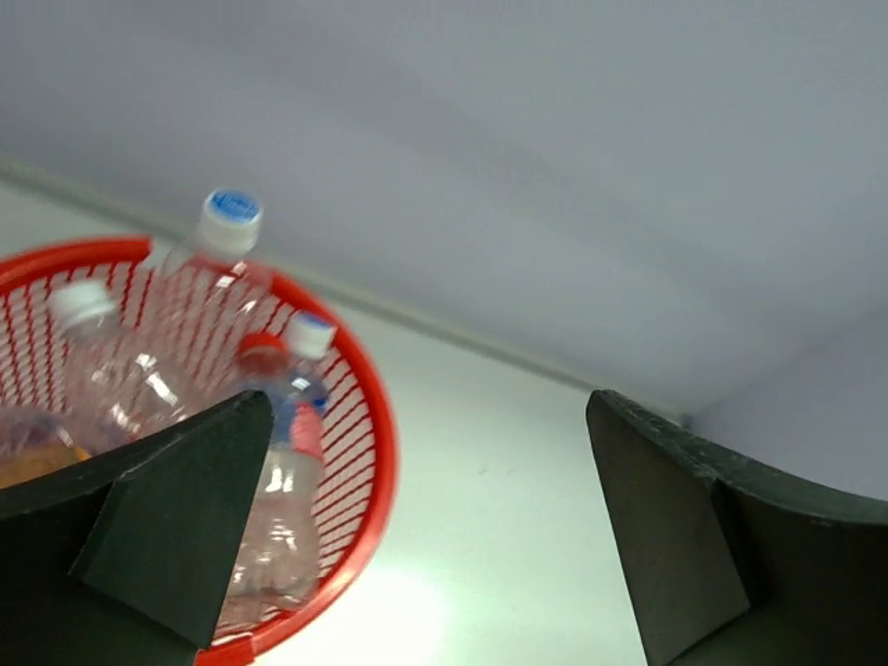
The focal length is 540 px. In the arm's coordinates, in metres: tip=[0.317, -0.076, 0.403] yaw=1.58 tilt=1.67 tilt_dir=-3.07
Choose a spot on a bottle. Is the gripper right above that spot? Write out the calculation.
Bottle: at (121, 382)
Where the gripper would land: (243, 601)
Offset right in the image ≈ -0.094 m
Offset up in the image ≈ 0.108 m
Image right, in the arm's axes = (cos(yaw), sin(yaw)) = (cos(1.58), sin(1.58)) = (-0.009, 1.000)
Image up, in the arm's axes = (-sin(yaw), cos(yaw)) = (-1.000, -0.009)
Move = offset right × image right + offset up × image up = -0.094 × (-0.009, 1.000) + 0.108 × (-1.000, -0.009) = (-0.107, -0.095) m
New position = tip + move = (0.317, -0.076) + (-0.107, -0.095) = (0.210, -0.171) m
Length of the move = √((-0.107)² + (-0.095)²) = 0.143 m
Lined up (within 0.02 m)? 0.143 ≥ 0.02, so no
